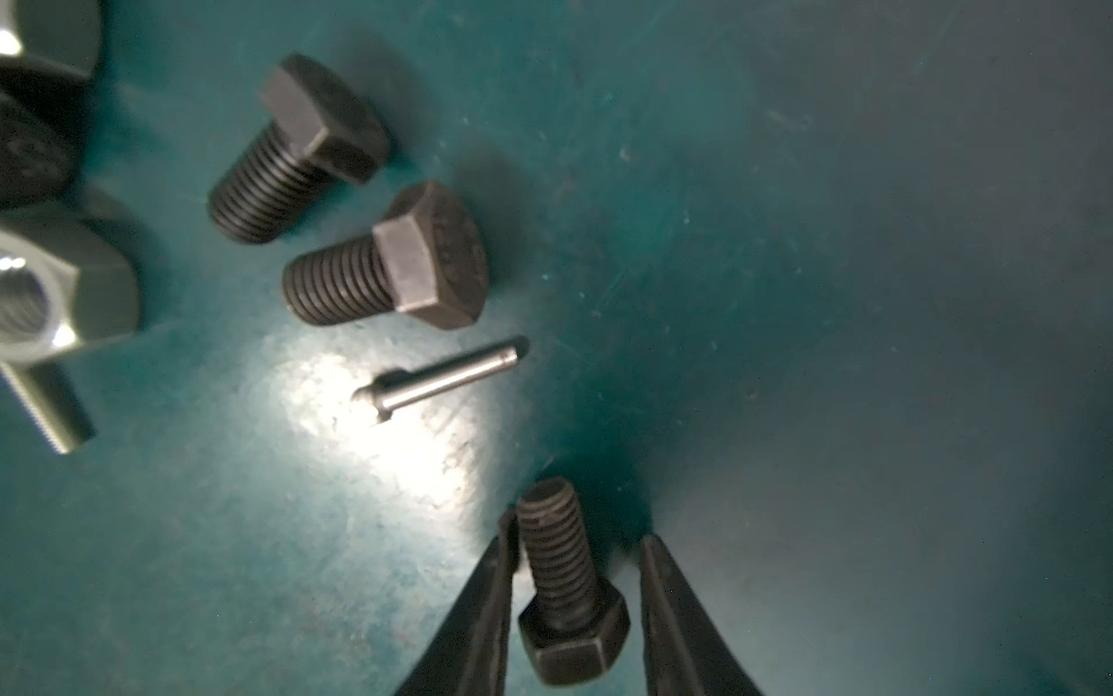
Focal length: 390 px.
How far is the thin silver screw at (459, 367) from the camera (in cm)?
8.0
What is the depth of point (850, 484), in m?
0.091
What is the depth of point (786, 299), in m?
0.082
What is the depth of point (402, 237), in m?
0.059
